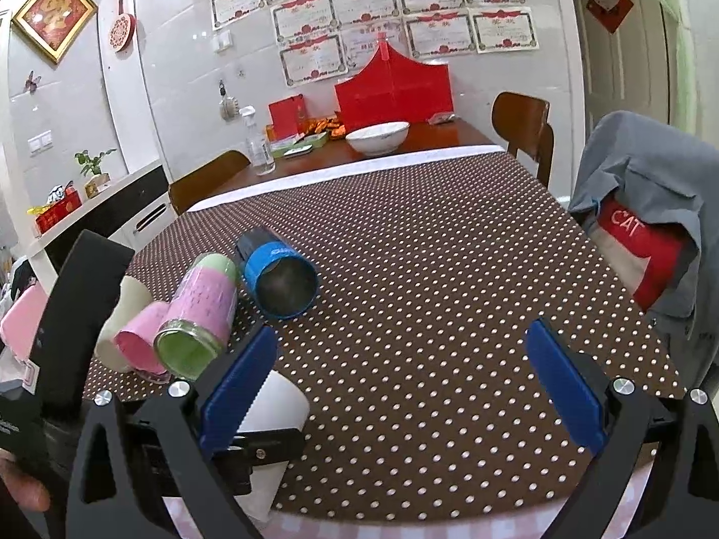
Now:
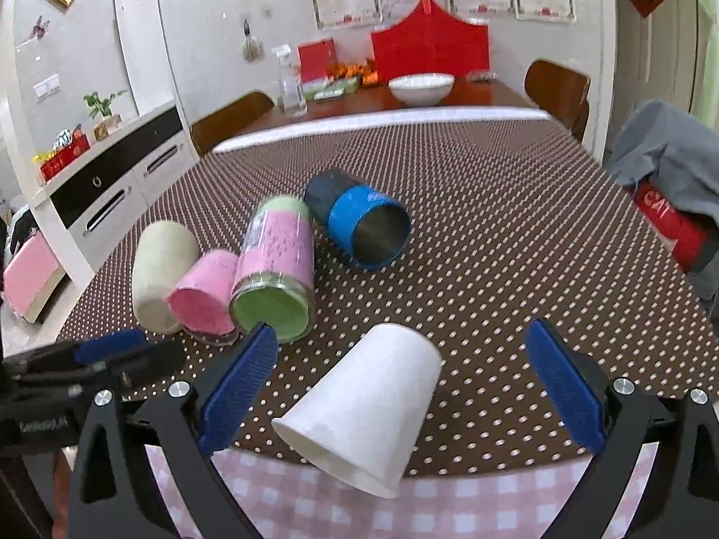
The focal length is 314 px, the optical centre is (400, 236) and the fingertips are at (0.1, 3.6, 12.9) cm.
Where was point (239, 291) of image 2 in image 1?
[159, 337]
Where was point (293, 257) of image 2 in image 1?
[205, 308]
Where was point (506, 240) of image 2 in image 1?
[435, 282]
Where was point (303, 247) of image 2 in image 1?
[219, 299]
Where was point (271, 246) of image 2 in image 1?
[187, 299]
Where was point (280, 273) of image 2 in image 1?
[193, 322]
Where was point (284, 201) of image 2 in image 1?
[214, 258]
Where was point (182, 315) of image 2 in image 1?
[128, 356]
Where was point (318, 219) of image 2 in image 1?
[242, 273]
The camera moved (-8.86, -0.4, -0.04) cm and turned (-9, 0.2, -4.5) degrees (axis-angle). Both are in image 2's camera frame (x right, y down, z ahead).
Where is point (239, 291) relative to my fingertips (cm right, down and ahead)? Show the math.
Match in image 1: (159, 337)
Lens distortion: too large to triangulate
Estimated depth ≈ 20.2 cm
Right of the camera ≈ -11.6 cm
Down from the camera ≈ 4.0 cm
Offset = (right, down, depth) - fingertips = (-11.6, 4.0, 20.2) - (0.1, 3.6, 12.9) = (-11.7, 0.4, 7.3) cm
Between the fingers? no
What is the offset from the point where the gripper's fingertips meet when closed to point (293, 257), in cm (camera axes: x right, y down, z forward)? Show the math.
Match in image 1: (205, 308)
Lens distortion: too large to triangulate
Estimated depth ≈ 23.3 cm
Right of the camera ≈ -8.3 cm
Down from the camera ≈ 1.6 cm
Offset = (right, down, depth) - fingertips = (-8.3, 1.6, 23.3) - (0.1, 3.6, 12.9) = (-8.4, -2.0, 10.4) cm
Between the fingers? no
